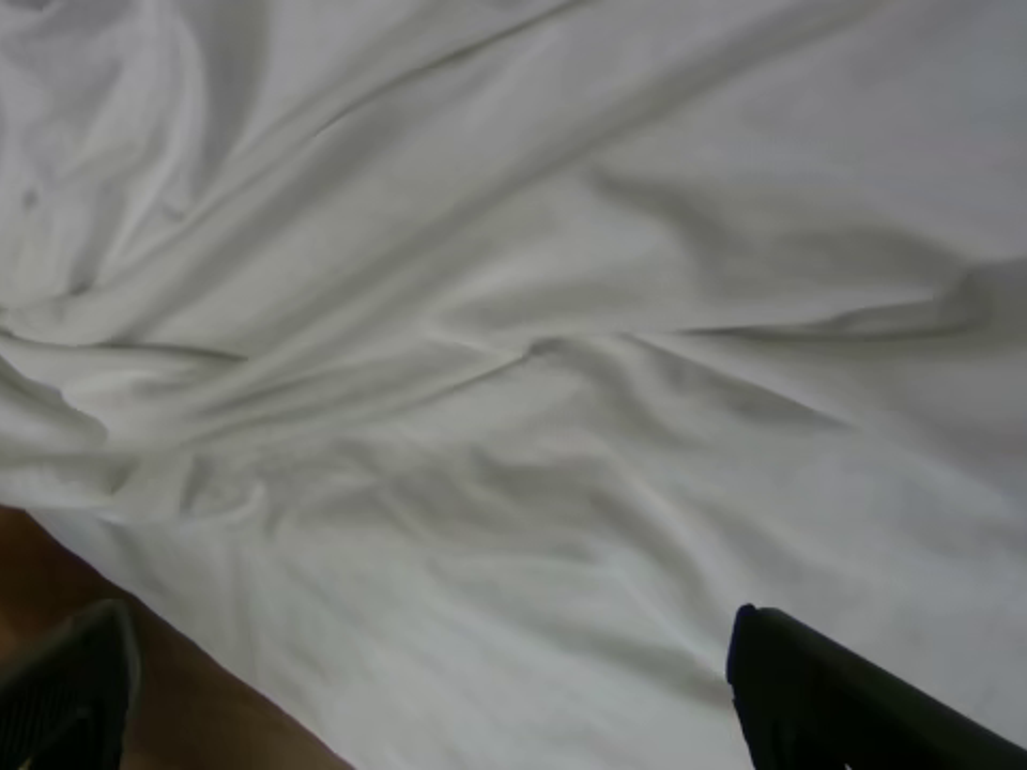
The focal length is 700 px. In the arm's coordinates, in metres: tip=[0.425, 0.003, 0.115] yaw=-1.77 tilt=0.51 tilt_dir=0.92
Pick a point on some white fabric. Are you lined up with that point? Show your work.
White fabric: at (499, 330)
Where the gripper would land: (642, 422)
Gap right in the image ≈ -0.046 m
Gap up in the image ≈ 0.023 m
Image right, in the arm's axes = (cos(yaw), sin(yaw)) = (cos(-1.77), sin(-1.77)) = (-0.198, -0.980)
Image up, in the arm's axes = (-sin(yaw), cos(yaw)) = (0.980, -0.198)
Move = gap right × image right + gap up × image up = -0.046 × (-0.198, -0.980) + 0.023 × (0.980, -0.198) = (0.032, 0.041) m
Goal = tip + move = (0.425, 0.003) + (0.032, 0.041) = (0.457, 0.044) m
Length of the move = √(0.032² + 0.041²) = 0.052 m
Lined up (within 0.02 m)? 0.052 ≥ 0.02, so no
